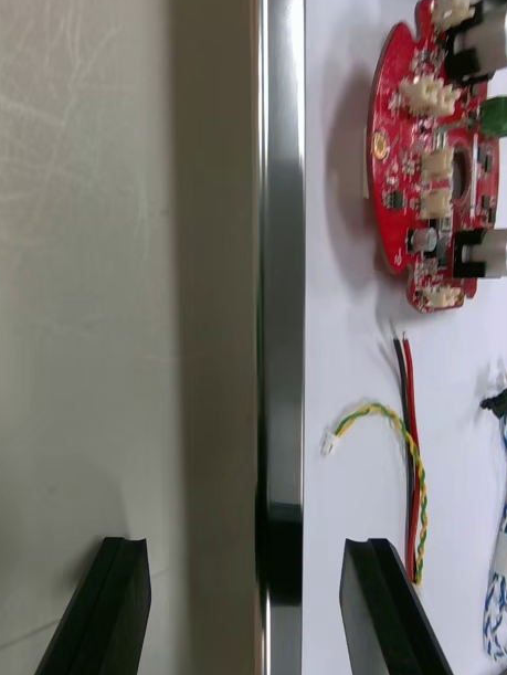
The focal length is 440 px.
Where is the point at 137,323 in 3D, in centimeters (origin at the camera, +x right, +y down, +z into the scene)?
(-2.7, -0.3, 10.3)

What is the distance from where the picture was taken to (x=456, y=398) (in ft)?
0.56

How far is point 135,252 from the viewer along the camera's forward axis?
0.10 metres

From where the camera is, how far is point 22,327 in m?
0.09

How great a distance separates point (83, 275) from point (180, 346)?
0.094ft

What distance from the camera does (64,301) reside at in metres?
0.09

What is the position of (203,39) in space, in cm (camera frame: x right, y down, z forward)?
(-1.2, -7.2, 10.5)

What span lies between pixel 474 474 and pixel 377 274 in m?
0.11

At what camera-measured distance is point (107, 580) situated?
8.7 cm

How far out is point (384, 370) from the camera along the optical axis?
0.481 ft

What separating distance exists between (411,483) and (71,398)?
12.6 centimetres

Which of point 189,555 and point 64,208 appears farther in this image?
point 189,555

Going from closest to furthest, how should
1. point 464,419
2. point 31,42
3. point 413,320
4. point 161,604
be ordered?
point 31,42, point 161,604, point 413,320, point 464,419

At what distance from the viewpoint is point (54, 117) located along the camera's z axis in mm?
89

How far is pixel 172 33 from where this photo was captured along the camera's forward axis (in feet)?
0.33

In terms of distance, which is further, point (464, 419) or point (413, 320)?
point (464, 419)

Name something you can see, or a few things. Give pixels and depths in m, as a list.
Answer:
- circuit board [434, 151]: 0.125 m
